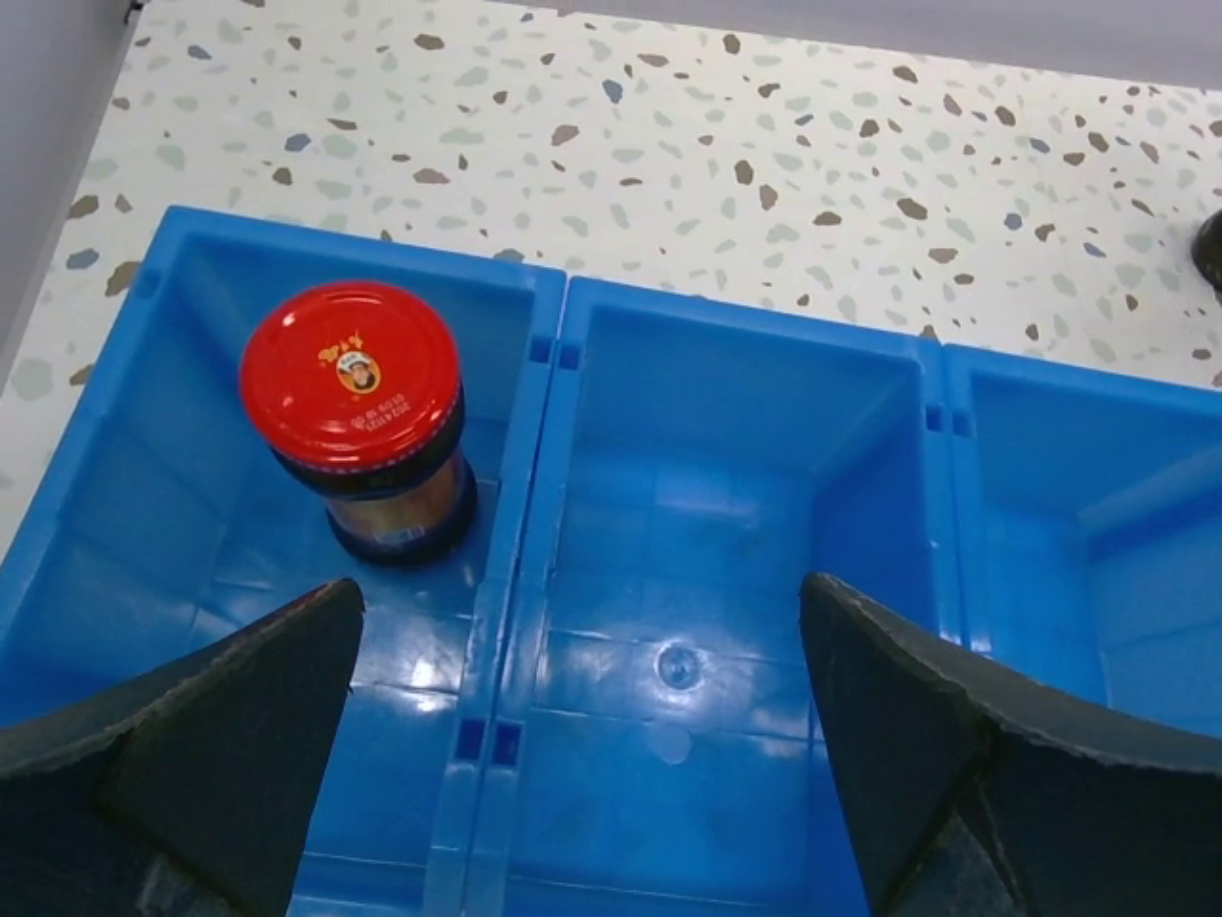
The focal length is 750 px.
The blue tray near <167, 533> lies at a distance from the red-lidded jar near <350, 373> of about 12.0 cm.
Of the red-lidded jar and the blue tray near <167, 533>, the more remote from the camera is the blue tray.
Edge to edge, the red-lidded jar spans 6.0 cm.
